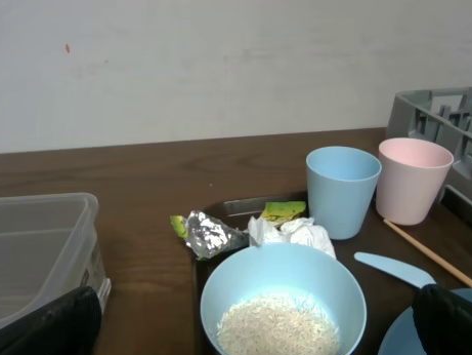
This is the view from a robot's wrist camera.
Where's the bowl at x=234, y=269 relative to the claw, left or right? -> Left
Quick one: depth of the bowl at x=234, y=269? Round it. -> Around 28 cm
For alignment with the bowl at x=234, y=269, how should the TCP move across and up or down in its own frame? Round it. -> Left 2 cm; down 11 cm
